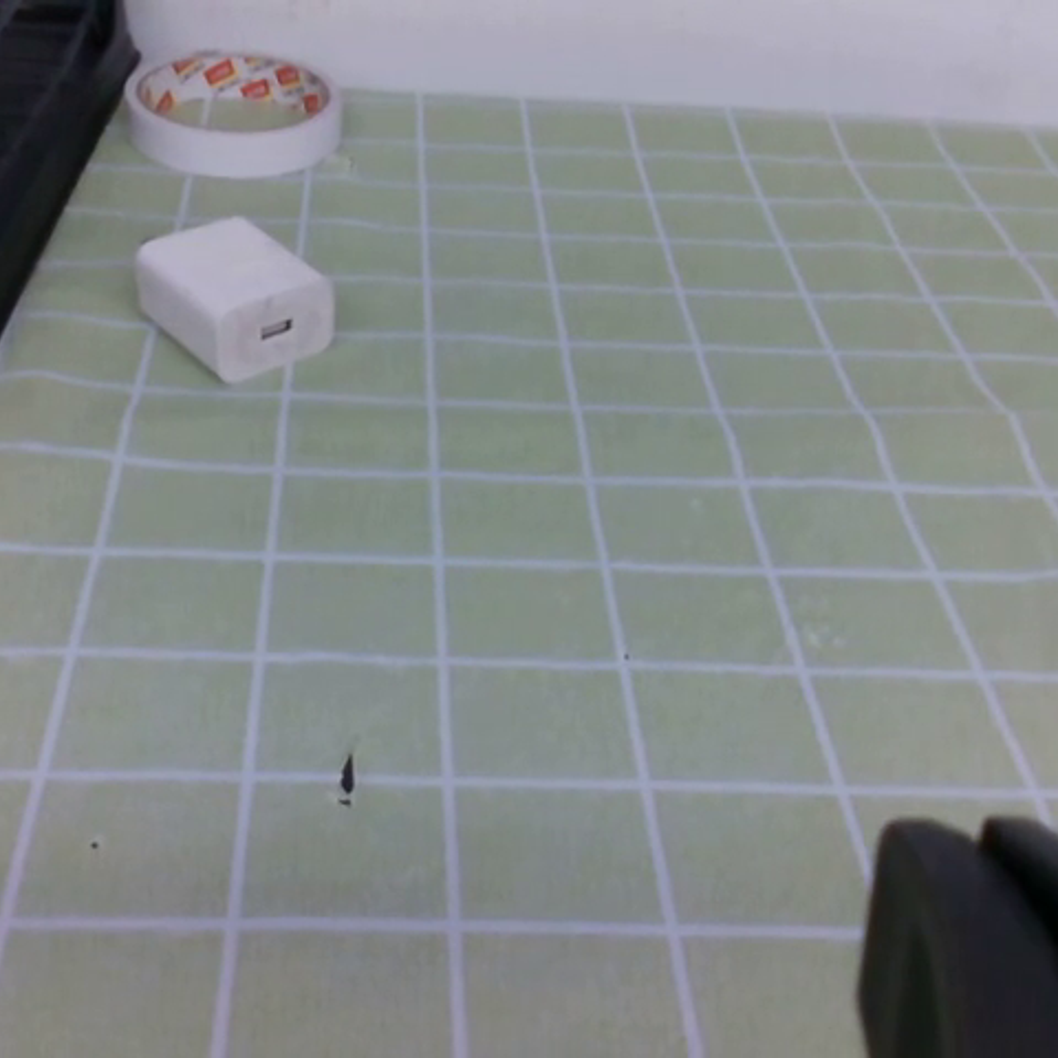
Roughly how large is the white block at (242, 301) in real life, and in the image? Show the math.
Actual size ≈ 6.5 cm
Endpoints: (166, 236), (305, 355)
Size in pixels = sqrt((305 - 166)^2 + (355 - 236)^2) = 183 px
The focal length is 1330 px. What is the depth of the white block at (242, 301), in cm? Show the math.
Depth = focal length * actual size / size in pixels = 1330 * 6.5 / 183 = 47.2 cm
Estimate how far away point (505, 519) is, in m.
0.419
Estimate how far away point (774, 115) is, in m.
0.671
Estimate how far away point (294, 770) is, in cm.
33.9
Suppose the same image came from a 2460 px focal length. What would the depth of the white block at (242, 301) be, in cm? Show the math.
Depth = focal length * actual size / size in pixels = 2460 * 6.5 / 183 = 87.4 cm
